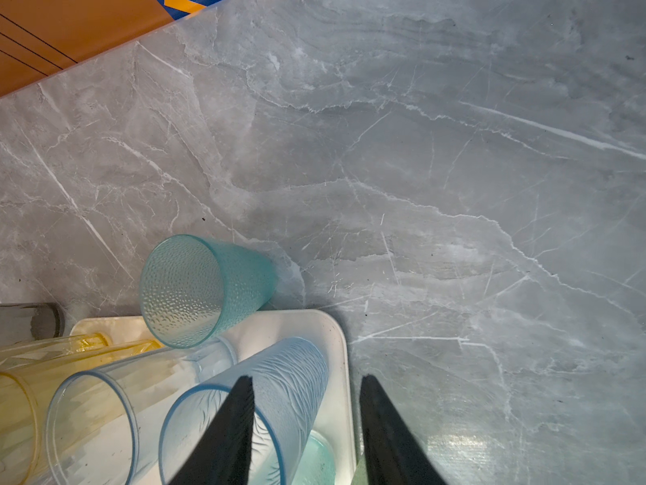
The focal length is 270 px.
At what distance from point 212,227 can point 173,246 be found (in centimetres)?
12.7

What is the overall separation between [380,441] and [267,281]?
8.38 inches

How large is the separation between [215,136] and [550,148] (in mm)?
350

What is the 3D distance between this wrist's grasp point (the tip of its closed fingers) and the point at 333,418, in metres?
0.217

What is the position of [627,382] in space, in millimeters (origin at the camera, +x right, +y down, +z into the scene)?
(238, 103, 228)

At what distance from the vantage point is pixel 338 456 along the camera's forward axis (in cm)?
27.6

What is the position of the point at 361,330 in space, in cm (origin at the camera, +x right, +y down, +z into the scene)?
(3.8, 8.2, 27.9)

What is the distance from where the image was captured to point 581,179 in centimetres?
24.1

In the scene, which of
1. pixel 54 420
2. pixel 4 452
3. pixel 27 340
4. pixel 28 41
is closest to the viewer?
pixel 54 420

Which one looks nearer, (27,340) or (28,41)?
(27,340)

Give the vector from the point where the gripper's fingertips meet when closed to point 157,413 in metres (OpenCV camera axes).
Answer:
(-0.112, 0.065, 0.095)

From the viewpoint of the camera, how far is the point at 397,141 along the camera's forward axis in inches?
11.01

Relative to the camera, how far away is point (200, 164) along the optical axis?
0.338 metres

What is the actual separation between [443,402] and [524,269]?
0.133m

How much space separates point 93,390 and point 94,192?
29.0 centimetres

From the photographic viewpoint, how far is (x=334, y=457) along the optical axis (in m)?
0.277

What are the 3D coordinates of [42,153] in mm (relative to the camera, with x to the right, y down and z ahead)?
(-452, -134, 413)

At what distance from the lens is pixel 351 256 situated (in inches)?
11.24

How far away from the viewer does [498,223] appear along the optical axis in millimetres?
255

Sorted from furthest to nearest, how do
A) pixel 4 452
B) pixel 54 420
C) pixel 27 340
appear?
pixel 27 340
pixel 4 452
pixel 54 420

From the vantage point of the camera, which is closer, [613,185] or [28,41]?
[613,185]

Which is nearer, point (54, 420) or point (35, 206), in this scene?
point (54, 420)

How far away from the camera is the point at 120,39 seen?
1.324ft

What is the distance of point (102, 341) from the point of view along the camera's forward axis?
1.139ft

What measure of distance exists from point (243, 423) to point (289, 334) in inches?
8.55

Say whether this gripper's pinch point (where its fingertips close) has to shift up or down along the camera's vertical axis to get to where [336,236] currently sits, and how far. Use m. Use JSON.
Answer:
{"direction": "up", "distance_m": 0.054}

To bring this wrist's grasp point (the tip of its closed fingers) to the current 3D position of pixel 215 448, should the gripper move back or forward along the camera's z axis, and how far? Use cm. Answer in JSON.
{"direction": "back", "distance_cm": 3.0}
